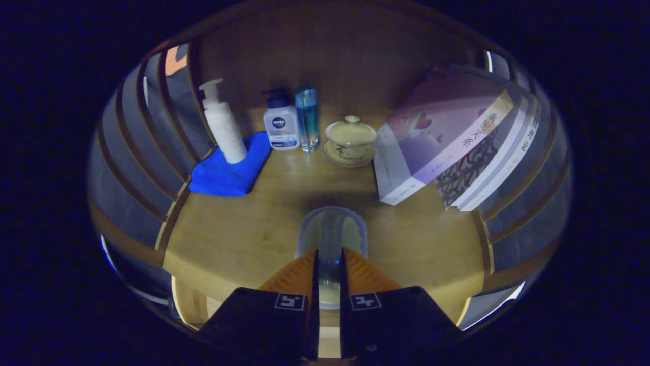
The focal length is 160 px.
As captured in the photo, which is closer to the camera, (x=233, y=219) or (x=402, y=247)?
(x=402, y=247)

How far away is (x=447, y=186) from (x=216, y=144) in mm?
454

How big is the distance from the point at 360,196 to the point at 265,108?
0.791 feet

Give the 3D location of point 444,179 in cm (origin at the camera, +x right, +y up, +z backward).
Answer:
(19.0, 1.0, -22.1)

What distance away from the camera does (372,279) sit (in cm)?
8.8

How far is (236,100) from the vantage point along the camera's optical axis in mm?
231

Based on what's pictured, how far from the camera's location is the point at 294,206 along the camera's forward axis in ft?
0.692

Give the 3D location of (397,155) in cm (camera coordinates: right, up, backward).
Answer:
(9.0, 4.5, -20.0)

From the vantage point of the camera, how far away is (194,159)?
237mm

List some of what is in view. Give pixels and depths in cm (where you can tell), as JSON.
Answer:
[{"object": "blue cloth", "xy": [228, 171], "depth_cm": 22.2}, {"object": "smaller pump bottle", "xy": [280, 124], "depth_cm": 24.1}, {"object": "clear plastic cup", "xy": [331, 231]}, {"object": "lidded tea bowl", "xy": [350, 140], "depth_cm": 21.5}, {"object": "tall blue bottle", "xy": [307, 120], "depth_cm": 23.9}, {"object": "white pump bottle", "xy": [223, 127], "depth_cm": 20.9}]

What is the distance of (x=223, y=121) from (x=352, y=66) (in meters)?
0.224

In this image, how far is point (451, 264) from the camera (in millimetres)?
146

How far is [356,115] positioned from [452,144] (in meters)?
0.182

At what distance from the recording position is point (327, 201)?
0.216m

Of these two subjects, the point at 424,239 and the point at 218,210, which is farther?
the point at 218,210

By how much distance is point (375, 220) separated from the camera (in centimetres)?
19.8

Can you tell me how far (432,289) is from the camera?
0.127m

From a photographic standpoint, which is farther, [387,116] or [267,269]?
[387,116]
